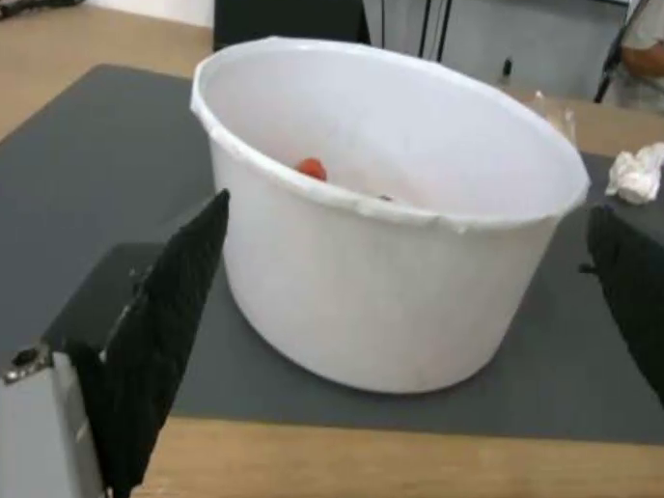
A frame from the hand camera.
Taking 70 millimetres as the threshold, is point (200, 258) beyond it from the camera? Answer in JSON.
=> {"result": true}
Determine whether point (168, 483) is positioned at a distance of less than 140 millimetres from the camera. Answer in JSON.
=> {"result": false}
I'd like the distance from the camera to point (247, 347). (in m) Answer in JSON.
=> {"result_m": 0.269}
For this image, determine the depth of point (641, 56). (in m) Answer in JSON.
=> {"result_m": 1.759}
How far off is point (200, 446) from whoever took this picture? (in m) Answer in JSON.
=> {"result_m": 0.221}
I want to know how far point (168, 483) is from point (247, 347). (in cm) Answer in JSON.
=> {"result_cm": 7.3}
